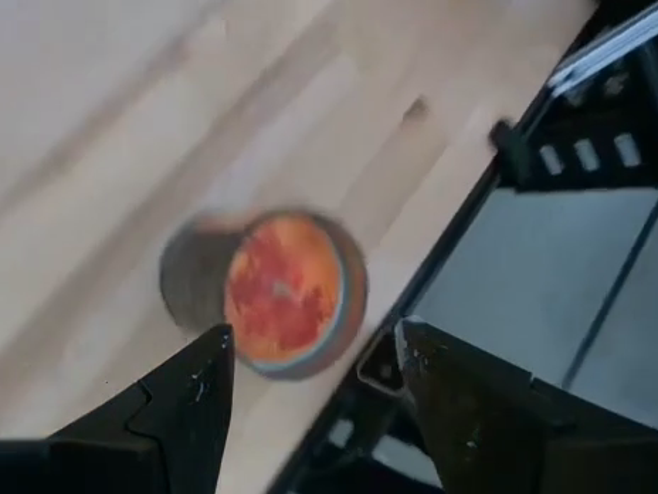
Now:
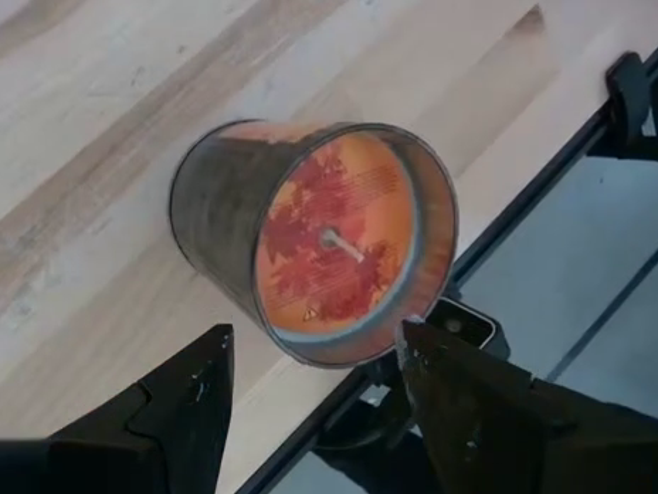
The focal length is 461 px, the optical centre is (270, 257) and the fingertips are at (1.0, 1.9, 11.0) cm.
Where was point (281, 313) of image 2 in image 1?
[251, 348]
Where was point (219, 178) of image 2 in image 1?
[194, 258]
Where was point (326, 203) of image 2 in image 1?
[272, 264]
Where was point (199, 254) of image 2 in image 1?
[186, 315]
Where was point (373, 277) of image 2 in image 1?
[317, 313]
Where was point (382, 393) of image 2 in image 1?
[347, 431]
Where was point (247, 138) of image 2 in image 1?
[212, 227]
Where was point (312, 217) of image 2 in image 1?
[263, 276]
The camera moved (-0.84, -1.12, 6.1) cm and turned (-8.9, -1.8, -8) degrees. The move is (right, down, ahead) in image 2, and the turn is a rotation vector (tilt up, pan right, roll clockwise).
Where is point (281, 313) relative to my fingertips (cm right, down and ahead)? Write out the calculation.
Match in image 1: (251, 348)
Lens distortion: small
With the camera's turn undone = (251, 348) rotated by (8.9, 1.8, 8) degrees = (258, 273)
Parallax in y = 273 - 313 = -40 px
Pixels from centre = 273 - 257 = 16 px
Depth = (focal length · move down - pixels from centre · move ahead) / parallax = (461 · (-1.12) - 16 · 6.1) / (-40) = (-516.32 - 97.6) / (-40) = -613.92 / (-40) = 15.3 cm
Right of the camera = (x - centre x) · depth / focal length = (281 - 270) · 15.3 / 461 = 0.4 cm
Down from the camera = (y - centre y) · depth / focal length = (313 - 257) · 15.3 / 461 = 1.9 cm
Offset = (right, down, depth) - fingertips = (0.4, 1.9, 15.3) - (1.0, 1.9, 11.0) = (-0.6, 0.0, 4.3) cm
Would closing now pinch that exact spot? no
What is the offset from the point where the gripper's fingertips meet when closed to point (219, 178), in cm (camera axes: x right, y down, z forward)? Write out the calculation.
Match in image 1: (194, 258)
Lens distortion: small
With the camera's turn undone = (194, 258) rotated by (8.9, 1.8, 8) degrees = (213, 176)
Parallax in x = 213 - 219 = -6 px, too small to triangulate
Depth by eye ≈ 15.6 cm
Right of the camera = (x - centre x) · depth / focal length = (219 - 270) · 15.6 / 461 = -1.7 cm
Down from the camera = (y - centre y) · depth / focal length = (178 - 257) · 15.6 / 461 = -2.7 cm
Offset = (right, down, depth) - fingertips = (-1.7, -2.7, 15.6) - (1.0, 1.9, 11.0) = (-2.7, -4.6, 4.6) cm
Would closing now pinch that exact spot? no
